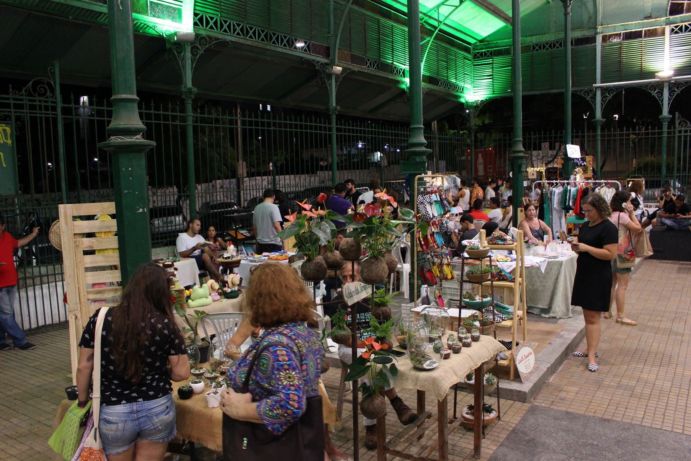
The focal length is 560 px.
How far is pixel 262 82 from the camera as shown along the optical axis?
13.5 m

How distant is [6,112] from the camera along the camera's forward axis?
291 inches

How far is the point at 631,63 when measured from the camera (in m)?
19.3

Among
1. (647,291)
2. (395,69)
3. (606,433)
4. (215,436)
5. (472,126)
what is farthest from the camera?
(472,126)

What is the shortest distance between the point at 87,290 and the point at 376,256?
258 cm

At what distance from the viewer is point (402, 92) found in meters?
17.8

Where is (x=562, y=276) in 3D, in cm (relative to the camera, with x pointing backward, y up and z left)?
(-769, -63, -300)

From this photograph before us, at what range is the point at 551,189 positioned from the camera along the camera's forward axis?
12.0 metres

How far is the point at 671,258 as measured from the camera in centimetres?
1281

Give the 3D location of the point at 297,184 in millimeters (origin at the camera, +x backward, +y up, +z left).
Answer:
(-12445, 1025, 1082)

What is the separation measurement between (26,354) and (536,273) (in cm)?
685

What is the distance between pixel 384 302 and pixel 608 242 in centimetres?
301

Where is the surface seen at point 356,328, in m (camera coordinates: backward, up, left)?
(-3.68, -0.64, -0.07)

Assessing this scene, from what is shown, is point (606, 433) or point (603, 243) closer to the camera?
point (606, 433)

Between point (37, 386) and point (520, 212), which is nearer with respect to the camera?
point (37, 386)

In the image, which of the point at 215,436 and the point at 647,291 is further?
the point at 647,291

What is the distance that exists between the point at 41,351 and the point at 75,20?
542cm

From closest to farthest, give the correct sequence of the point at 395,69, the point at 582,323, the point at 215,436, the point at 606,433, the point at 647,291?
1. the point at 215,436
2. the point at 606,433
3. the point at 582,323
4. the point at 647,291
5. the point at 395,69

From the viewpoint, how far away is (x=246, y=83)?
43.5 feet

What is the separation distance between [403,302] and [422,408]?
4031mm

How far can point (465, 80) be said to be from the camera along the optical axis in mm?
20953

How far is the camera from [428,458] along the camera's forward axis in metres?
3.88

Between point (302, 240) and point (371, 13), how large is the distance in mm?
13593
